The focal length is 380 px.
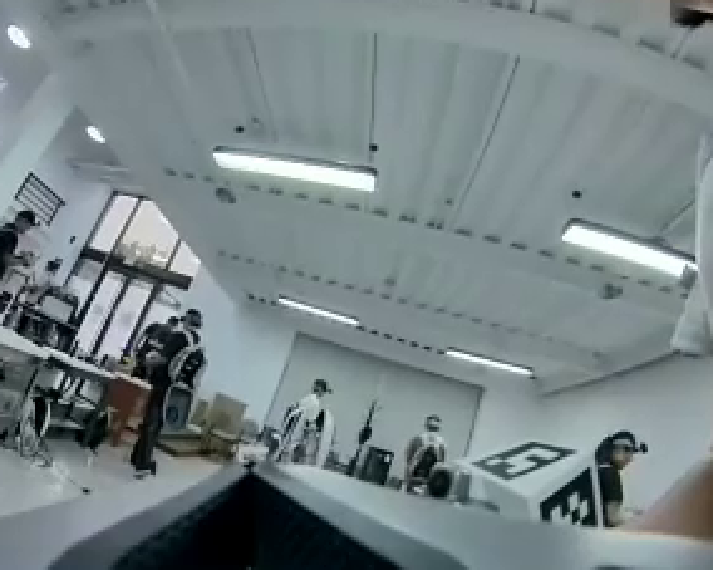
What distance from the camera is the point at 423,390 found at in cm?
498.3

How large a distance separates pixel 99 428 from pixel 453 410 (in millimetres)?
4211

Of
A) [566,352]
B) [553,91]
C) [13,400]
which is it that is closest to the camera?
[553,91]

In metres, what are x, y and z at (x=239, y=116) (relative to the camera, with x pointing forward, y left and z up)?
(2.590, 0.816, 1.272)

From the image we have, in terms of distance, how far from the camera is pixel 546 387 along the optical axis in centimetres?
521.5

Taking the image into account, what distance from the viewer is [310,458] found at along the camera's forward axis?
2.200m

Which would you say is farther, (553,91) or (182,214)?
(182,214)

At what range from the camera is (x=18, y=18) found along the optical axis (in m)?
1.484

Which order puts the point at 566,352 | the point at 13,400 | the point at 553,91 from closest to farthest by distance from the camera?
the point at 553,91, the point at 13,400, the point at 566,352

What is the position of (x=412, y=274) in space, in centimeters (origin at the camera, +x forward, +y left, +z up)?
(424.9, -61.7, 10.8)

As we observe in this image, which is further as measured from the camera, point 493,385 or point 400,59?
point 493,385

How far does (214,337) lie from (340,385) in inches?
68.54

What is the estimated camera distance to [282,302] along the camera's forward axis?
15.724ft

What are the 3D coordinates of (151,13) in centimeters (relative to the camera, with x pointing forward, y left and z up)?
(159.7, 102.0, 152.5)

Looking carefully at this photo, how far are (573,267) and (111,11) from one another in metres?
3.980

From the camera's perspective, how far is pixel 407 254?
3.867m

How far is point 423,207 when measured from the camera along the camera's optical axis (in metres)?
3.193

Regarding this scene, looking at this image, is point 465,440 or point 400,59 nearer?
point 400,59

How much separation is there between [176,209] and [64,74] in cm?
199.6

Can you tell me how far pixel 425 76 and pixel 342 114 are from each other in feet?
2.033

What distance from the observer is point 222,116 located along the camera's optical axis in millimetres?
2618

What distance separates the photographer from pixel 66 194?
4569 mm

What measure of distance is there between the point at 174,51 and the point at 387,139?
1.485 m
